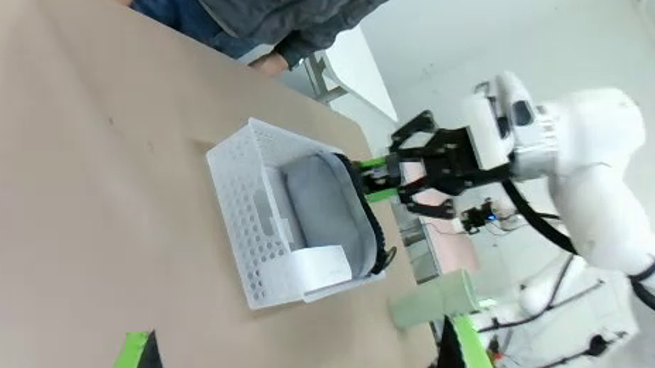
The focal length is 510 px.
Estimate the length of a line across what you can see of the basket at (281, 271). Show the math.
Real size ~ 21.5 cm
Edges: (261, 121), (318, 298)
Apparent size = sqrt((318 - 261)**2 + (298 - 121)**2) = 186 px
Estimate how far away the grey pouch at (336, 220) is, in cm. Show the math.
Real size ~ 18.8 cm
Edges: (305, 156), (363, 276)
Apparent size = sqrt((363 - 305)**2 + (276 - 156)**2) = 133 px
Distance from the camera = focal length * real size / apparent size = 510 * 18.8 / 133 = 72.1 cm
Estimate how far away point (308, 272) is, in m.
0.553
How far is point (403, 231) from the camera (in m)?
2.099
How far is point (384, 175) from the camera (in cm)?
59.4
